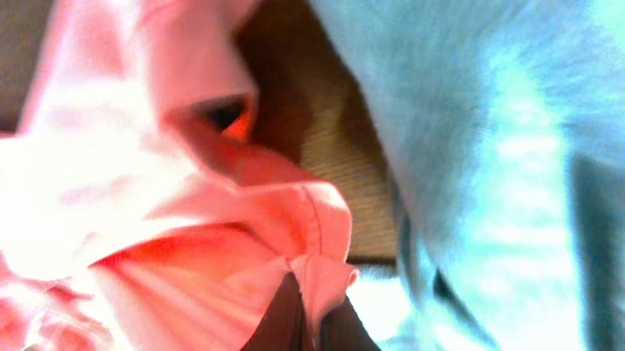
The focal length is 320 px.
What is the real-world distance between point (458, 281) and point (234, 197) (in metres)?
0.071

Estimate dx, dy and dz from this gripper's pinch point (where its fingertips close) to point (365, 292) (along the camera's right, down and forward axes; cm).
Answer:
(2.4, 1.6, 4.1)

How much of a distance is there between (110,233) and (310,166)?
0.086m

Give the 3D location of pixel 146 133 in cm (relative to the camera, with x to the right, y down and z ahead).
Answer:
(-5.5, -1.4, 10.7)

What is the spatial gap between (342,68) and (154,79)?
58mm

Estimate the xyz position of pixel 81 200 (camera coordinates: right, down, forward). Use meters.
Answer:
(-0.093, 0.010, 0.127)

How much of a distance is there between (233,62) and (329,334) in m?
0.081

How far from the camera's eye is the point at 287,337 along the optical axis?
5.9 centimetres

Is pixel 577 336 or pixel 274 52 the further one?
pixel 274 52

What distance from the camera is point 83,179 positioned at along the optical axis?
0.404 feet

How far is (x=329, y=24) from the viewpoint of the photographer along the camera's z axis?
67 mm

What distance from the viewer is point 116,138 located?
0.112 m

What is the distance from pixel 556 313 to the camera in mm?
63

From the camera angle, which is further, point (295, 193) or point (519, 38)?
point (295, 193)

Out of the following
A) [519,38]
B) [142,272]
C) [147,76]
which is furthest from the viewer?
[142,272]

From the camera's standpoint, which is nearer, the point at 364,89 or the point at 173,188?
the point at 364,89

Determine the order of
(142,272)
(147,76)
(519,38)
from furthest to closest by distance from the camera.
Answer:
(142,272), (147,76), (519,38)

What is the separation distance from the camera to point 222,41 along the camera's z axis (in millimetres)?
96

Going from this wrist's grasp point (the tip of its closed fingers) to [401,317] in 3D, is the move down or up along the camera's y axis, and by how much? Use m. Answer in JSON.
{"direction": "down", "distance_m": 0.026}

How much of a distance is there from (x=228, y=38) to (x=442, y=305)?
9.4cm

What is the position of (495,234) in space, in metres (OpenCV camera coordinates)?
(0.037, 0.012, 0.062)

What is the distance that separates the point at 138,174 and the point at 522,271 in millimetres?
118

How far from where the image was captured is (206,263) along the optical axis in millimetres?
119

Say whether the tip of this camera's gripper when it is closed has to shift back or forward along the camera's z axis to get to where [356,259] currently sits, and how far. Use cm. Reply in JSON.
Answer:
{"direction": "forward", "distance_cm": 4.0}

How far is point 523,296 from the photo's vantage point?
0.065 meters

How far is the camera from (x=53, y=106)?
0.378 feet

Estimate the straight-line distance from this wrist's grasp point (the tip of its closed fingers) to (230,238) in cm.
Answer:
3.6
